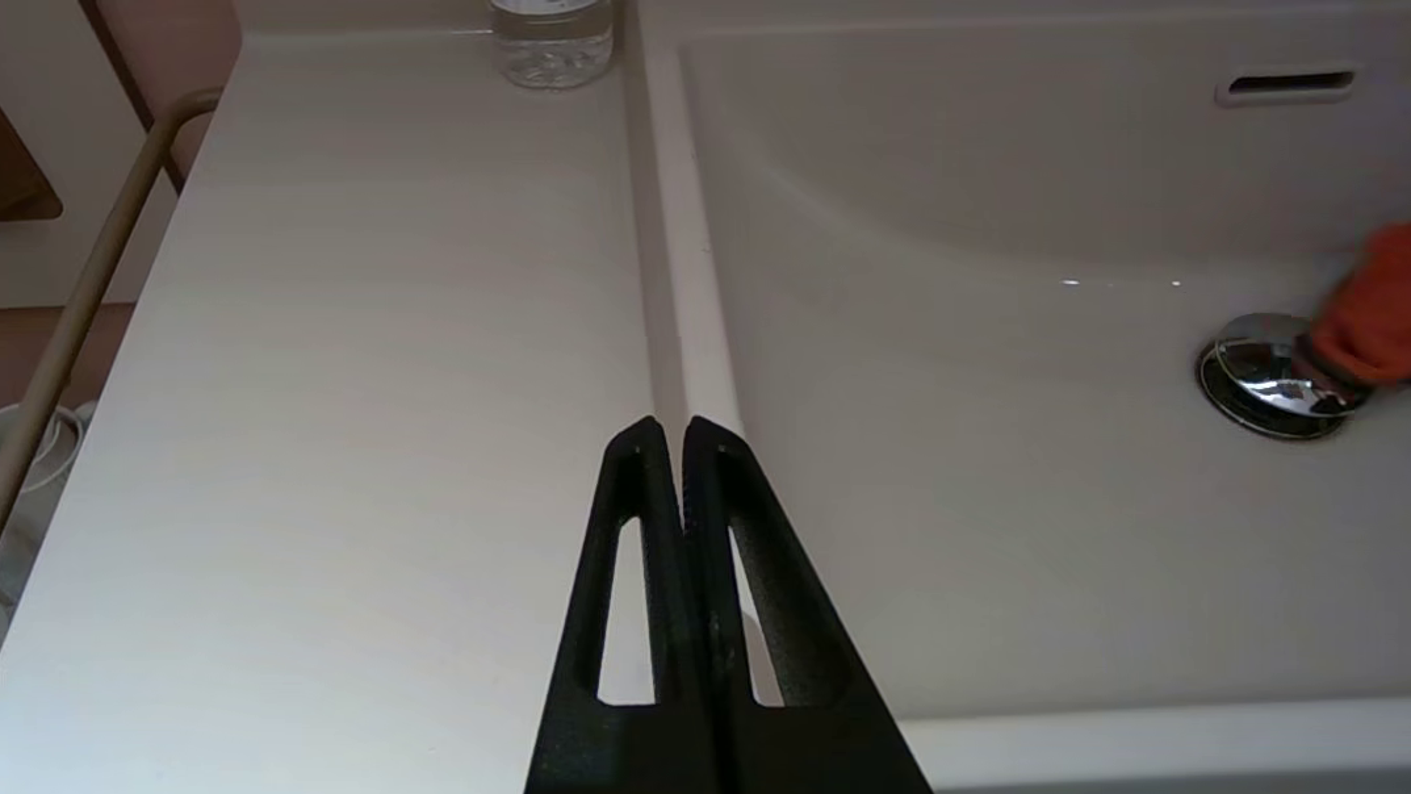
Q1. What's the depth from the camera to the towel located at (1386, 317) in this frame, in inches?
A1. 15.3 in

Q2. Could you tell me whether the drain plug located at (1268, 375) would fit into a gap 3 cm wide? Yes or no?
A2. no

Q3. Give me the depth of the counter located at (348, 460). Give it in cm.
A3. 34.0 cm

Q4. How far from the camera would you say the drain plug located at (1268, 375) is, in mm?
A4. 409 mm

